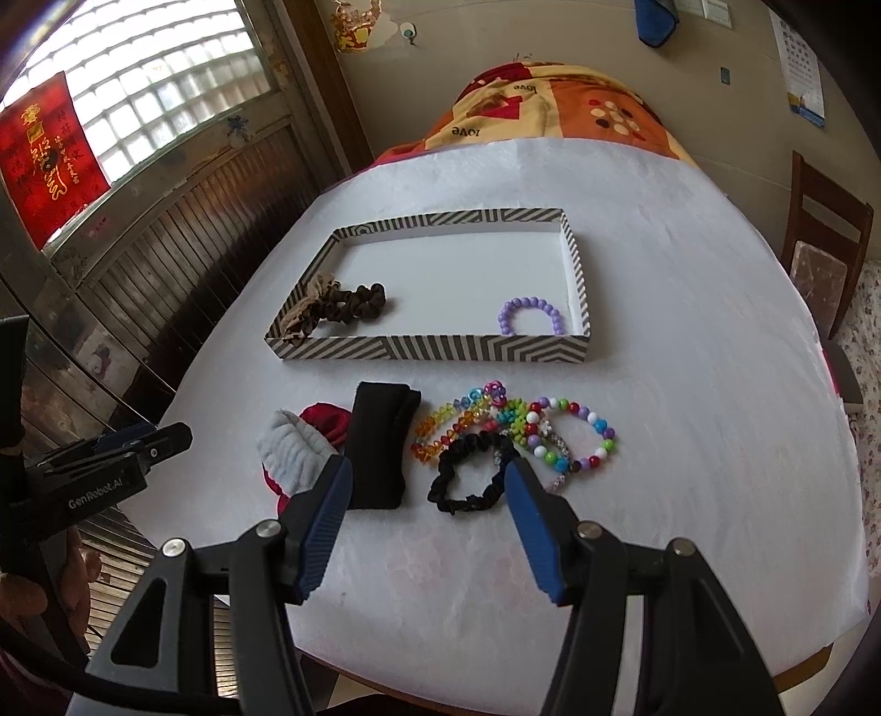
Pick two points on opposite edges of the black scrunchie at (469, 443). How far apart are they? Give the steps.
True size: about 6.1 cm
Opposite edges: (456, 511), (488, 431)
Size in pixels = sqrt((488 - 456)^2 + (511 - 431)^2) = 86 px
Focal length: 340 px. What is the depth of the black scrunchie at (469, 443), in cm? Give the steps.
Depth = focal length * true size / size in pixels = 340 * 6.1 / 86 = 24.1 cm
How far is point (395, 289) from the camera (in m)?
0.394
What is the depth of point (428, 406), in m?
0.291
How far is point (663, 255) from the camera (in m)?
0.335
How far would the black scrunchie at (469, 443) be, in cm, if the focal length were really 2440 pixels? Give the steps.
Depth = focal length * true size / size in pixels = 2440 * 6.1 / 86 = 173.1 cm
